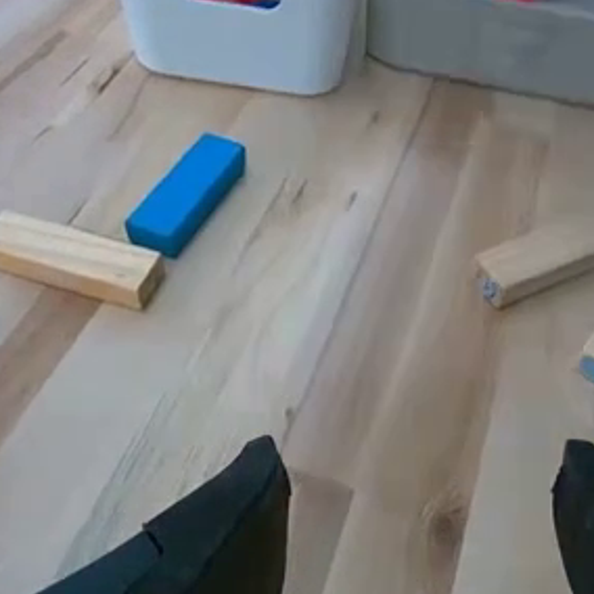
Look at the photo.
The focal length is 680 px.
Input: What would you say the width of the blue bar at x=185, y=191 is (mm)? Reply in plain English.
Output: The true width of the blue bar at x=185, y=191 is 28 mm.
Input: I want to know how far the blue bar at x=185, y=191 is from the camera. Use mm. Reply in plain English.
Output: The distance from the camera to the blue bar at x=185, y=191 is 324 mm.
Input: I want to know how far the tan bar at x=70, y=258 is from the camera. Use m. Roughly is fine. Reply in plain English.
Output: Relative to the camera, the tan bar at x=70, y=258 sits at a depth of 0.29 m.
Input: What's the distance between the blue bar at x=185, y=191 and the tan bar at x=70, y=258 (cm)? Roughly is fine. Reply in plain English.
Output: The direct distance between the blue bar at x=185, y=191 and the tan bar at x=70, y=258 works out to 6 cm.
